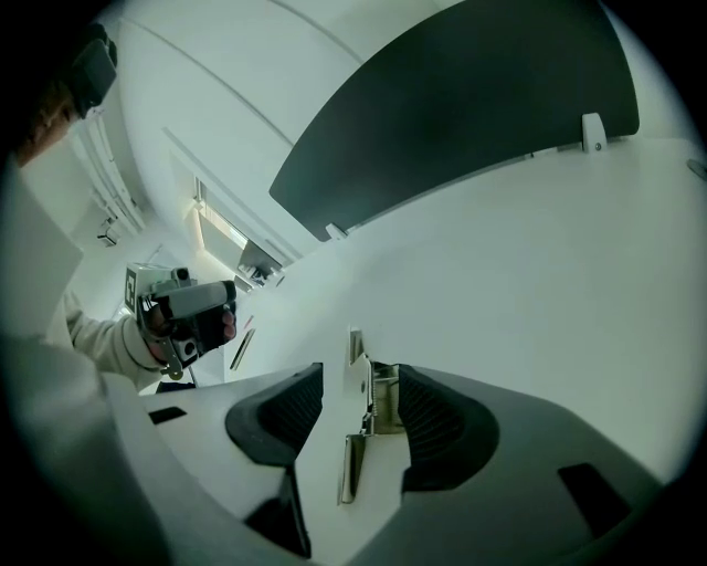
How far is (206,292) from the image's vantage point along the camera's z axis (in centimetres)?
14.1

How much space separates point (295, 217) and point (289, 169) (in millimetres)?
168

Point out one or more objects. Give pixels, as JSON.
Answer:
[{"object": "dark curved panel", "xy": [464, 101]}]

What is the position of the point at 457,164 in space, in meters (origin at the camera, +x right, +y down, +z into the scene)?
(0.183, -0.205, 0.233)

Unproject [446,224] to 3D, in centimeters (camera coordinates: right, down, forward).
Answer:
(14.3, -8.5, 23.4)

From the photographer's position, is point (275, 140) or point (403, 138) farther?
point (275, 140)

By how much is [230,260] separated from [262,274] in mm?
1556

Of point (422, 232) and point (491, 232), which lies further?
point (422, 232)

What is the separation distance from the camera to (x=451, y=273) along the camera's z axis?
0.18 m

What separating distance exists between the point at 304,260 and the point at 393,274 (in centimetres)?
54.6

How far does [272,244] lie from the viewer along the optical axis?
0.95 m

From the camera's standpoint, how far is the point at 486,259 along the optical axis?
0.16m

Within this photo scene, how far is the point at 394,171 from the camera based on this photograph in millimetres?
295

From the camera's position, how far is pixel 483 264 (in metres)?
0.16

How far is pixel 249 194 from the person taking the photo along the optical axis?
703mm

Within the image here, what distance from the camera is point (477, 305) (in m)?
0.14

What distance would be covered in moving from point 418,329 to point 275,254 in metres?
1.00
